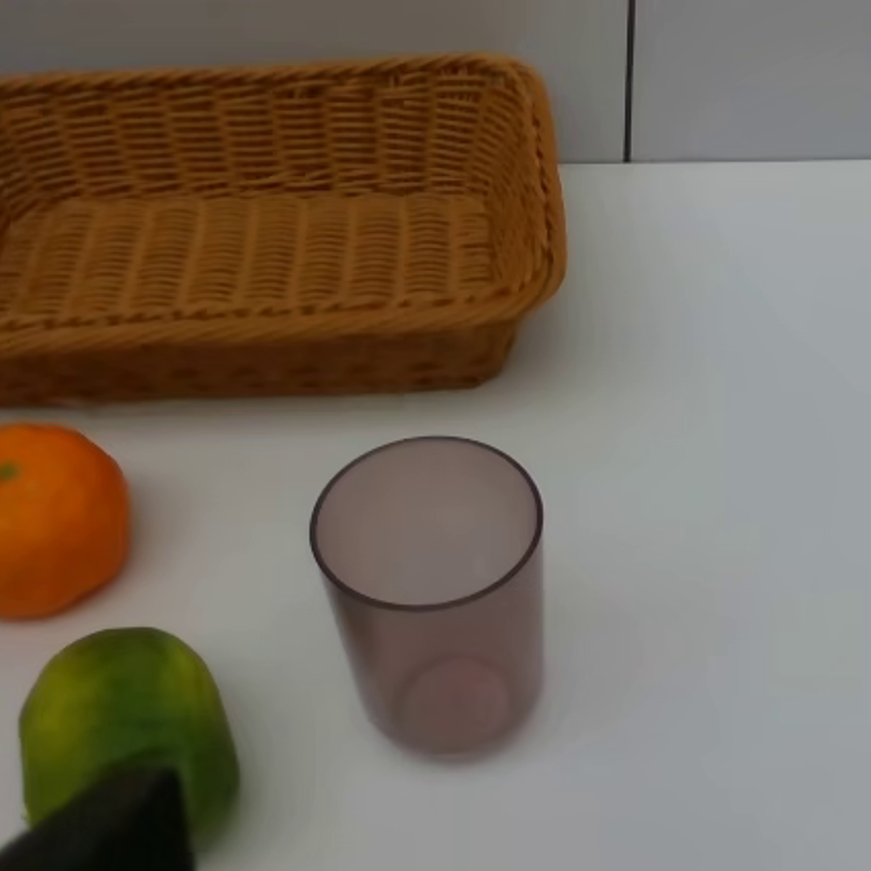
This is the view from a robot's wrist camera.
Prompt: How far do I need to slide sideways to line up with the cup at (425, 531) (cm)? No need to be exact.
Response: Estimate: 6 cm left.

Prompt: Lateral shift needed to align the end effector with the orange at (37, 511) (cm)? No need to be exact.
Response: Looks like 20 cm left.

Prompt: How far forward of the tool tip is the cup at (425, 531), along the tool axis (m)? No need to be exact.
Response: The cup at (425, 531): 0.27 m.

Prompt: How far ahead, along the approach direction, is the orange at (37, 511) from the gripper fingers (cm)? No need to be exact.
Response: 30 cm more.

